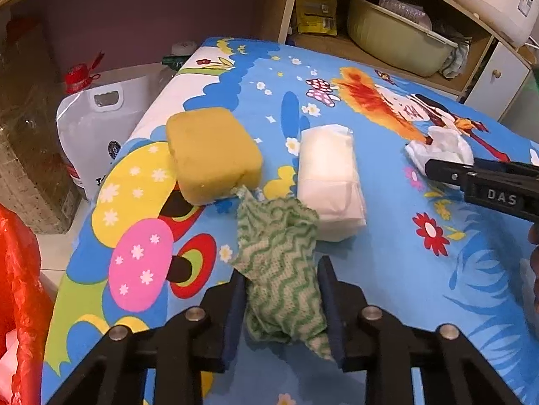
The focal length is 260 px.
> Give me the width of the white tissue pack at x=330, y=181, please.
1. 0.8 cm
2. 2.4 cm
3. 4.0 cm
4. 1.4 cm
3
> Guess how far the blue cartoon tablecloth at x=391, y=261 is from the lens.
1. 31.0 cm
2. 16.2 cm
2
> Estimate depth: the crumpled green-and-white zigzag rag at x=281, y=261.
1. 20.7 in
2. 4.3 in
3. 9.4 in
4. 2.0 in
2
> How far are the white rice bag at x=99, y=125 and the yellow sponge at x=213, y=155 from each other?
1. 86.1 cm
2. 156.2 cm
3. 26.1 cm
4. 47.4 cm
4
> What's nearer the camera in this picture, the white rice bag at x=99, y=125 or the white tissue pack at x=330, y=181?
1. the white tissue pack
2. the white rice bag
1
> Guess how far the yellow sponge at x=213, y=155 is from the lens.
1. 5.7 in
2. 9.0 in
1
